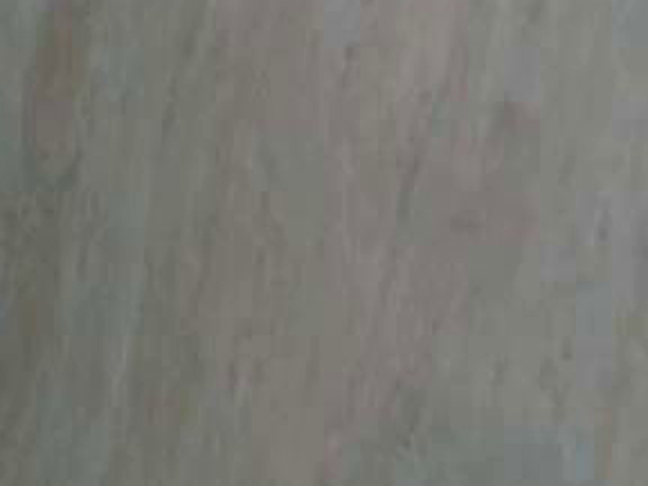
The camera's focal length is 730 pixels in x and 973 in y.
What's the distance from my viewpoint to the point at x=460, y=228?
29.0 centimetres.
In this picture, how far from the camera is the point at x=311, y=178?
30.0 centimetres.
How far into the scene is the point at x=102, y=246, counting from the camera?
31.8 centimetres.
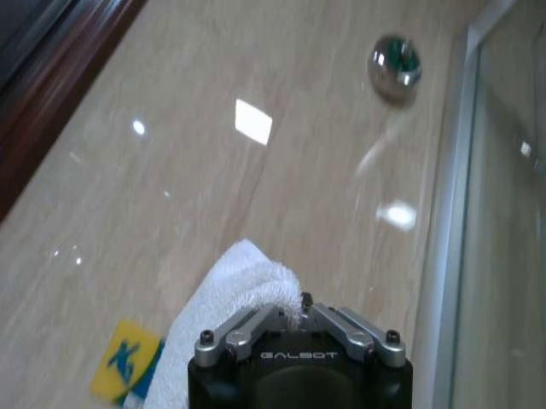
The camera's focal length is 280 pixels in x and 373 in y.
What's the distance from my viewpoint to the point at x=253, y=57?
41.6 centimetres.
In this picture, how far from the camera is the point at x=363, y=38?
47.4 centimetres.
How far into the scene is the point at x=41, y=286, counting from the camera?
28.4 centimetres.
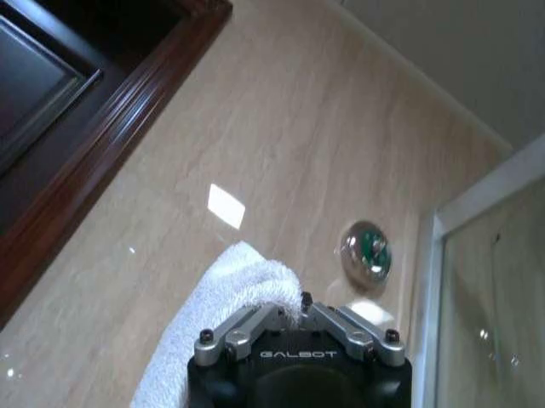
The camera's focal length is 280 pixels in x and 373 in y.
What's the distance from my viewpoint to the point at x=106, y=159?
37.9 centimetres.
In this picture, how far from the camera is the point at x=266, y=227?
42.6 centimetres.
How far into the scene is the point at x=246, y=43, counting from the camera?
55.1 centimetres.
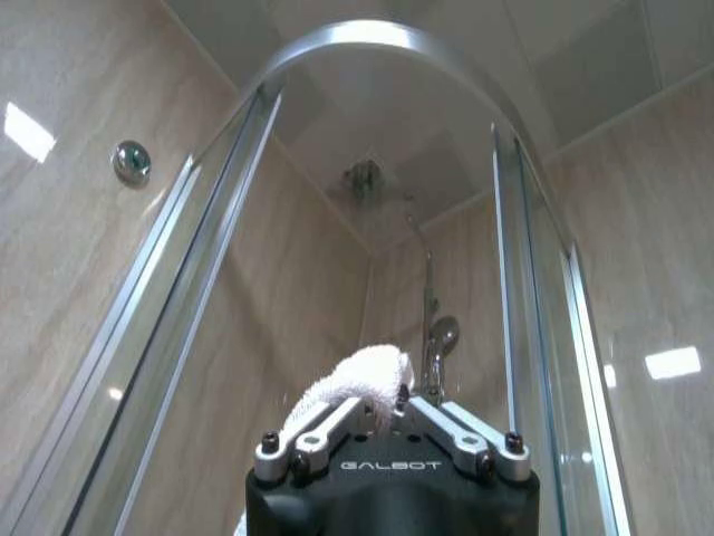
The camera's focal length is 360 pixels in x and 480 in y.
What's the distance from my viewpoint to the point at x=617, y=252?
97.6 centimetres.
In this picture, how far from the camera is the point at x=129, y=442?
49.1 centimetres.
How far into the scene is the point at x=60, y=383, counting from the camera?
78.4 centimetres.
